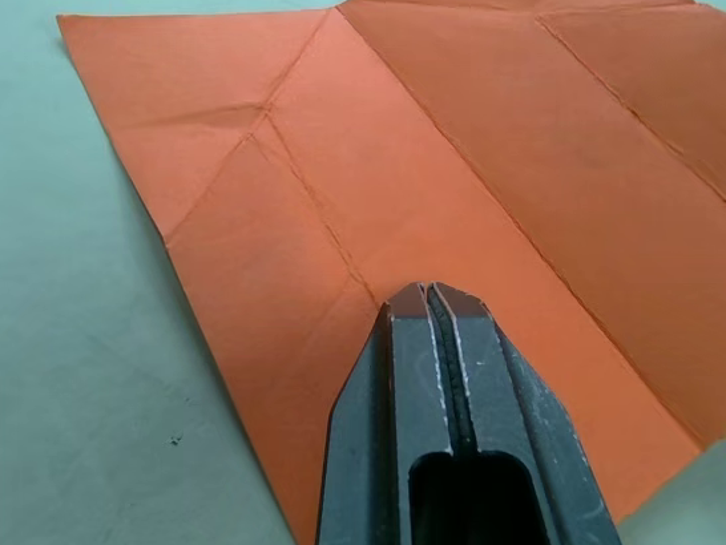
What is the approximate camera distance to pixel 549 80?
5.55 inches

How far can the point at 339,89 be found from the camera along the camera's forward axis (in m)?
0.13

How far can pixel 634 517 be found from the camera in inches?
3.50

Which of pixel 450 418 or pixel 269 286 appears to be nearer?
pixel 450 418

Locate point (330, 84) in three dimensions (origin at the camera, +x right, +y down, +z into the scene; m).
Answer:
(-0.008, -0.047, 0.131)

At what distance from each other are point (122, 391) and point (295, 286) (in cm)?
3.4

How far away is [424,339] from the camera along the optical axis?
75 millimetres

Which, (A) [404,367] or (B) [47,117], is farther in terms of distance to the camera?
(B) [47,117]

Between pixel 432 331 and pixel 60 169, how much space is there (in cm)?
8.2

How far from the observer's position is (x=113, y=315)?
0.09 metres

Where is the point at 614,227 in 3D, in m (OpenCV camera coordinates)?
(0.058, -0.010, 0.119)

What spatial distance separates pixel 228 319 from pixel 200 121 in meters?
0.05

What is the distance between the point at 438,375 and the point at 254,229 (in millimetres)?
54

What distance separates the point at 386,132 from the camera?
5.01 inches

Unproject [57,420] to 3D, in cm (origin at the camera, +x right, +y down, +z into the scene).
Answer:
(-4.7, 2.3, 8.3)

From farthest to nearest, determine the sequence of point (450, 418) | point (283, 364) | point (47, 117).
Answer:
point (47, 117)
point (283, 364)
point (450, 418)

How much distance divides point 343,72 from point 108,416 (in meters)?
0.10

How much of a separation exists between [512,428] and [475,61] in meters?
0.11

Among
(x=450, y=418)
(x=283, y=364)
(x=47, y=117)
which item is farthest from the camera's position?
(x=47, y=117)

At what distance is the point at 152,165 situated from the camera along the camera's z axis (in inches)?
4.26

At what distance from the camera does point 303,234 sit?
10.7 centimetres

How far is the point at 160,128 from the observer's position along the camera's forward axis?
4.44 inches

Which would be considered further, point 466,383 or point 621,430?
point 621,430
